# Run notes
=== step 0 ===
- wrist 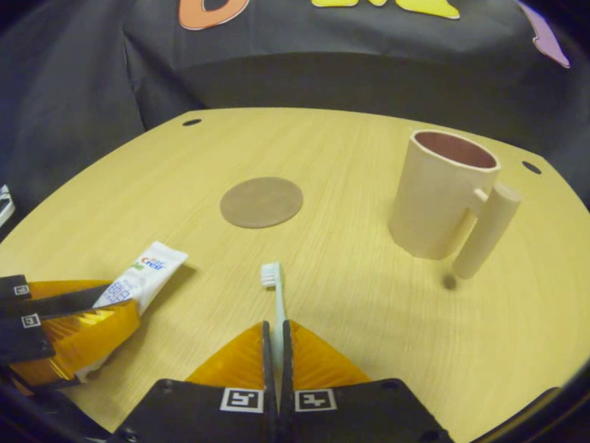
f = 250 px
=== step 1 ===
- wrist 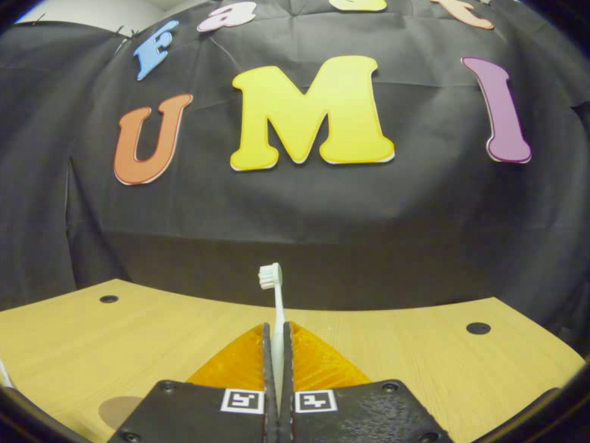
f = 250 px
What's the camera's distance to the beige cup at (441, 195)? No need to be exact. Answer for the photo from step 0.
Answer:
About 14 centimeters
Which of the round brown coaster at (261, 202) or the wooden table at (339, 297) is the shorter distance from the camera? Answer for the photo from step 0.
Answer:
The wooden table
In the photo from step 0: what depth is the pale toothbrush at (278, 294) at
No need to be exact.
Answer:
About 16 centimeters
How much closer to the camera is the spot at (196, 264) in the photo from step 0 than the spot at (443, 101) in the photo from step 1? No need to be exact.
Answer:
21 centimeters
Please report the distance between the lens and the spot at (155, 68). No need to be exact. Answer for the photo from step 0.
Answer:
About 60 centimeters
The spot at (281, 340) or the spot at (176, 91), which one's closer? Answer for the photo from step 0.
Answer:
The spot at (281, 340)
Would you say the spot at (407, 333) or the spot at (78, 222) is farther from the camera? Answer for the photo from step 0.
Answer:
The spot at (78, 222)
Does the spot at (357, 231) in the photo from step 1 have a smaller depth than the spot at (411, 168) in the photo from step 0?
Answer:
Nope
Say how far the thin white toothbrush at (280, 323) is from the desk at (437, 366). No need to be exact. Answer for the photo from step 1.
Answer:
About 30 centimeters
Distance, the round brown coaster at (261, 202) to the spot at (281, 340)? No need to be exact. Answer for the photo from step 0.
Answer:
About 17 centimeters
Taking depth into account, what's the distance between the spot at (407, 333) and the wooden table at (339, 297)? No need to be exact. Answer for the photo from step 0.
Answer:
About 6 centimeters
